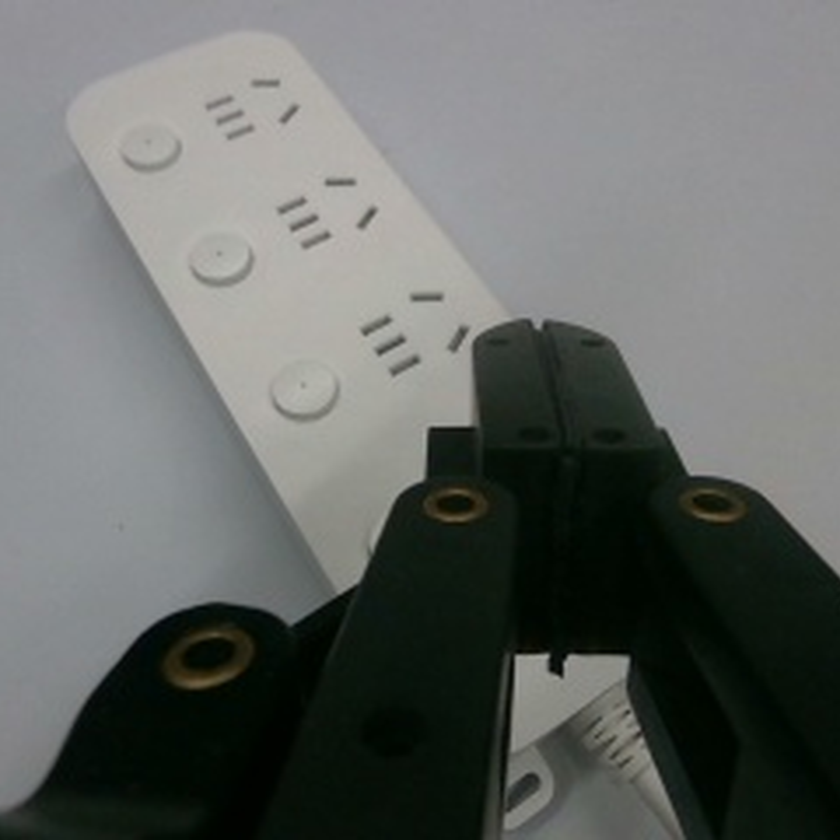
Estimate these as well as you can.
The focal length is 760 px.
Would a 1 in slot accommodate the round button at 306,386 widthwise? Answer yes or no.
Yes.

